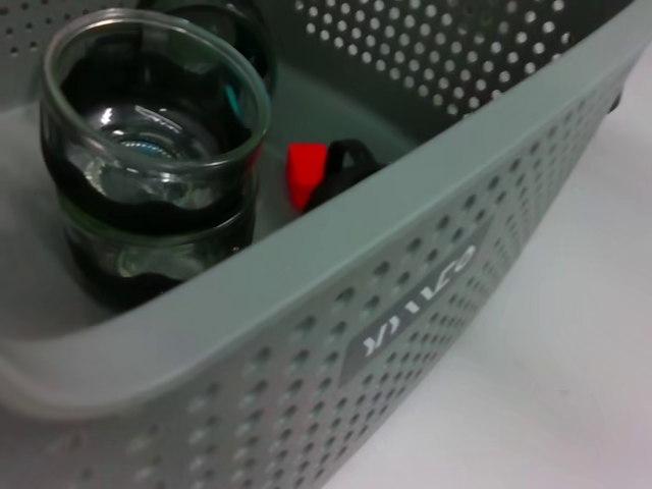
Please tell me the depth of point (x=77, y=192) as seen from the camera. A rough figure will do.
~208 millimeters
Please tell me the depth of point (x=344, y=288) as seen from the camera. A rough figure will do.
~109 millimeters
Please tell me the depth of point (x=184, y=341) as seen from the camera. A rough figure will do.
~70 millimeters
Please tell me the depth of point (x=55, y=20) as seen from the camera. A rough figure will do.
~311 millimeters
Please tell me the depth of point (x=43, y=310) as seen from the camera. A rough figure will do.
~248 millimeters
